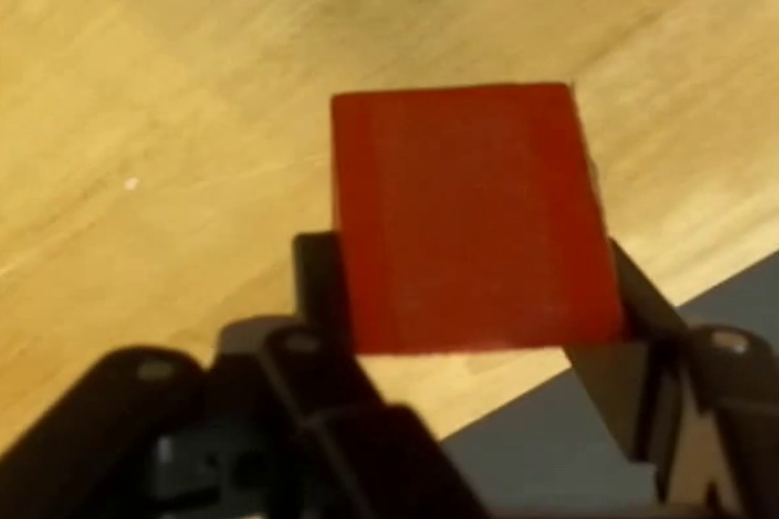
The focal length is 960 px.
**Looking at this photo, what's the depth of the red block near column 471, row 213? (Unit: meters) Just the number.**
0.142

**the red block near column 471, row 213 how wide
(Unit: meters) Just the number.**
0.040

